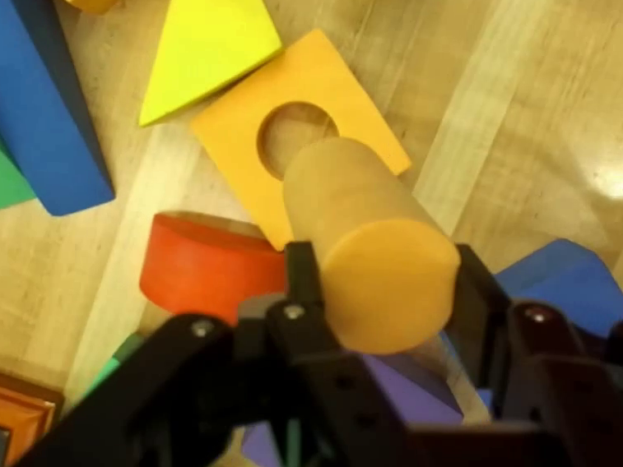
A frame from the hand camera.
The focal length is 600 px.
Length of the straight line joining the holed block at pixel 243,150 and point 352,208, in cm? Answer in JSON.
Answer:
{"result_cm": 13.0}
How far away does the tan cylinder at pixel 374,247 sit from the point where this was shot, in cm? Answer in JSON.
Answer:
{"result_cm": 14.9}
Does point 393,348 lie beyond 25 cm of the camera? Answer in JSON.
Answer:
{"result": false}
